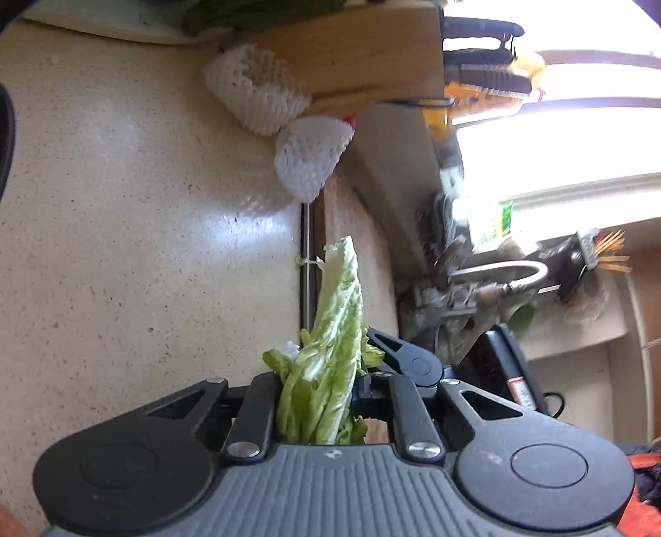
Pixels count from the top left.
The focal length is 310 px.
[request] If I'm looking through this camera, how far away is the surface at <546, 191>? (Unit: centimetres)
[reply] Roughly 80.3 centimetres
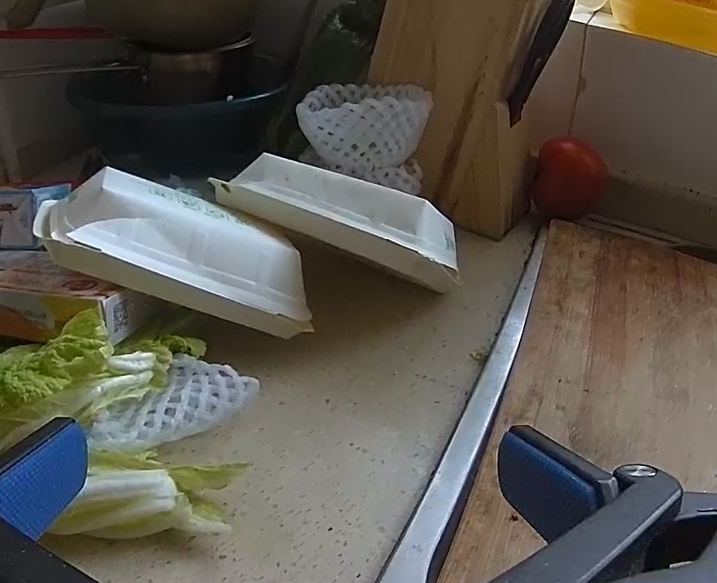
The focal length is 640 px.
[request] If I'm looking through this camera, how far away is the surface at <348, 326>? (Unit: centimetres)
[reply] Roughly 37.5 centimetres
